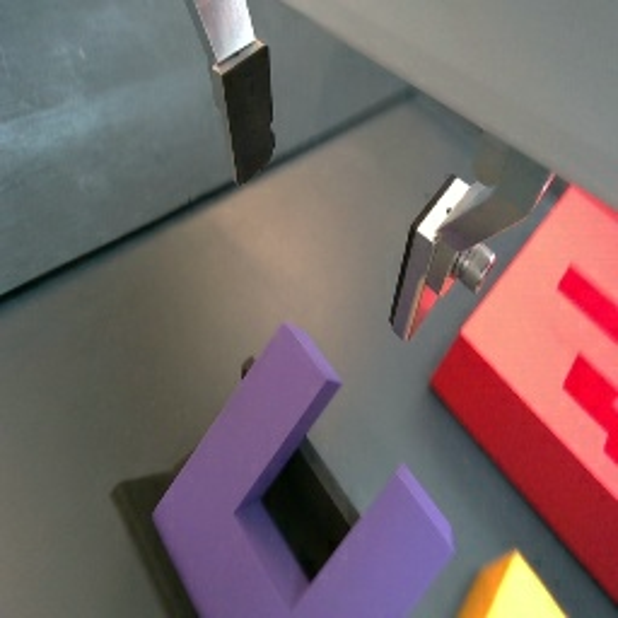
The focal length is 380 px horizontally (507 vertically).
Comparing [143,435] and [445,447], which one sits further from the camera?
[445,447]

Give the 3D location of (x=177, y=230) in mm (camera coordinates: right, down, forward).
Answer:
(-105, -50, 318)

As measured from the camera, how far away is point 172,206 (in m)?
0.319

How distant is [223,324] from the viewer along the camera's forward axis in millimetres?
283

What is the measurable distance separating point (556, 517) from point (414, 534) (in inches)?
6.32

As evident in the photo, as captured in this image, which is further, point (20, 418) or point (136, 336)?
point (136, 336)

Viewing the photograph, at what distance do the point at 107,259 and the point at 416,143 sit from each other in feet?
1.159

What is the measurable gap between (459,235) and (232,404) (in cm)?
11.8

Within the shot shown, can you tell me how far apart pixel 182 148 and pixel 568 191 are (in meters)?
0.363

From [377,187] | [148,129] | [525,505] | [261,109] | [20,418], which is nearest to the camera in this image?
[261,109]

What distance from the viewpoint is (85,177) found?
0.918 feet

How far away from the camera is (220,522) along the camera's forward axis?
6.78 inches

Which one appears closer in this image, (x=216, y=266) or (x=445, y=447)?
(x=445, y=447)

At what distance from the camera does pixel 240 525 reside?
170mm

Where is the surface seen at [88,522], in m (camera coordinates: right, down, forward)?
(-0.118, 0.089, 0.205)

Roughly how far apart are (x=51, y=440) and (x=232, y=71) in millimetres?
195

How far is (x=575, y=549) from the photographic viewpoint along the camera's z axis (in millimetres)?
240

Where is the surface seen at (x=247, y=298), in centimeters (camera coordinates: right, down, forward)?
(-4.3, -0.6, 29.8)

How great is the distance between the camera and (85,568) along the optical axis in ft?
0.642

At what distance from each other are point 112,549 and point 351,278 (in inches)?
8.89

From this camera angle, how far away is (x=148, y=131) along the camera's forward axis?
1.005 feet

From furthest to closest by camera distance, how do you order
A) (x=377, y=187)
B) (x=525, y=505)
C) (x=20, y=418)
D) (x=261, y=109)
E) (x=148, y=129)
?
(x=377, y=187) > (x=148, y=129) > (x=525, y=505) > (x=20, y=418) > (x=261, y=109)

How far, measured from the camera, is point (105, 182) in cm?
28.7
